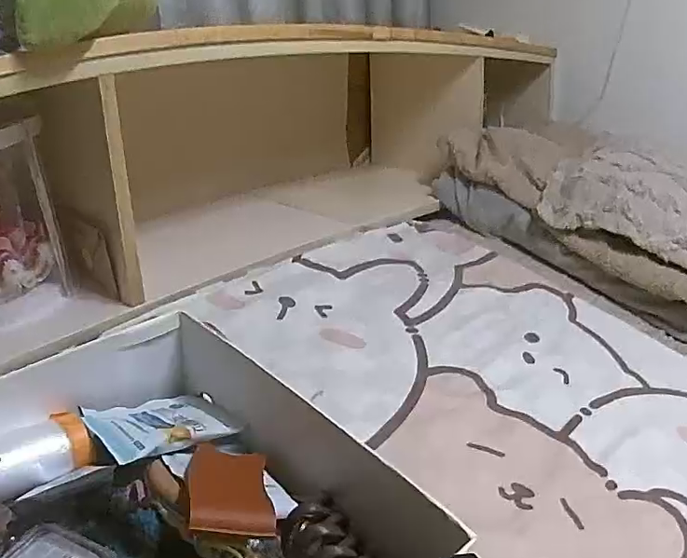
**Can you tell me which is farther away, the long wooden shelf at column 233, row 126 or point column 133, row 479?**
the long wooden shelf at column 233, row 126

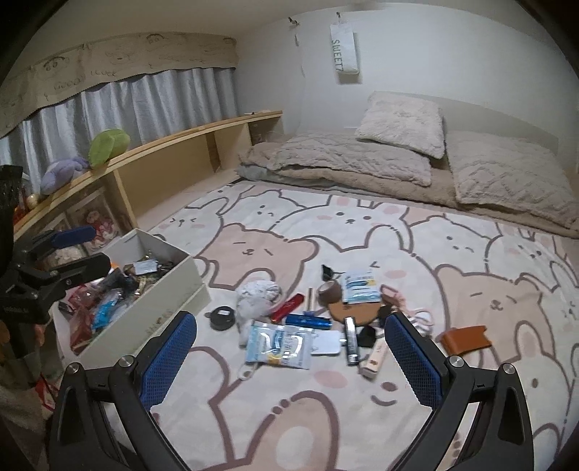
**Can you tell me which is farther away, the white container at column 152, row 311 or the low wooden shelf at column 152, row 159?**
the low wooden shelf

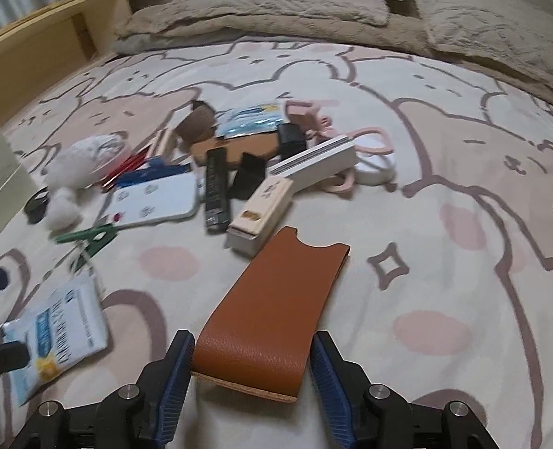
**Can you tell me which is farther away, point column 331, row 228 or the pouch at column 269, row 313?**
point column 331, row 228

